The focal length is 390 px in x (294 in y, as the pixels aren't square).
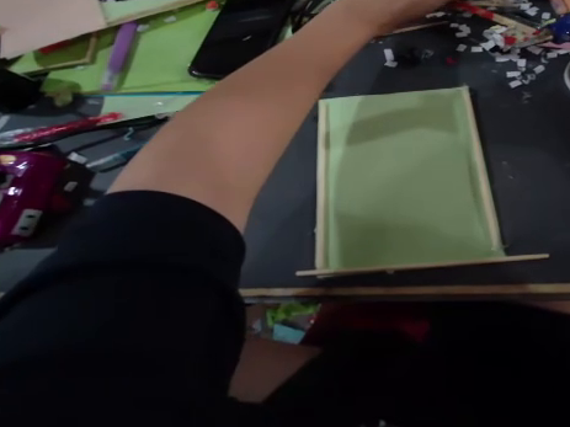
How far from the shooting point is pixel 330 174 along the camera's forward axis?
0.36m

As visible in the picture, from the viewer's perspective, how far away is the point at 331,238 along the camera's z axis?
348 millimetres

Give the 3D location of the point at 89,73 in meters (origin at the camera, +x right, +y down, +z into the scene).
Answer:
(-0.208, -0.204, 0.484)

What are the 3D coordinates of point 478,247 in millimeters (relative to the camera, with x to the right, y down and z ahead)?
(147, 41, 299)

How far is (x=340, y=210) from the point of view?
351mm

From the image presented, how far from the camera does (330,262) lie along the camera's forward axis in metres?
0.34

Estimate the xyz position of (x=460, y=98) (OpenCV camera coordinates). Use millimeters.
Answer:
(155, -134, 321)

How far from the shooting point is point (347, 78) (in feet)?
1.22

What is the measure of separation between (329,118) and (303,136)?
34 millimetres

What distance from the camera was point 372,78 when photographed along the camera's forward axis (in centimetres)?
36.2

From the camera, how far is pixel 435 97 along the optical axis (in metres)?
0.33

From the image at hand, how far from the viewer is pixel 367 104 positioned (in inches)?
14.13

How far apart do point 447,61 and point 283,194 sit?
0.23 metres

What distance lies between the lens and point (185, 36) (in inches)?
17.39
